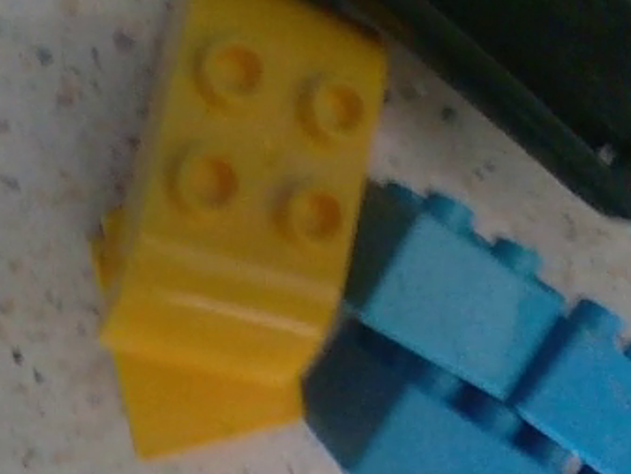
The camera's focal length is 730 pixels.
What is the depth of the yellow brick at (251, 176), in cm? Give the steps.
Physical size ≈ 5.7 cm
Edge pixels: (200, 370), (298, 1)
Apparent size = √((298 − 200)² + (370 − 1)²) = 382 px
Depth = focal length × physical size / apparent size = 730 × 5.7 / 382 = 10.9 cm
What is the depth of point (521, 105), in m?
0.107
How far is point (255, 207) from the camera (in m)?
0.103
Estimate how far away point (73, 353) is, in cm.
13.5
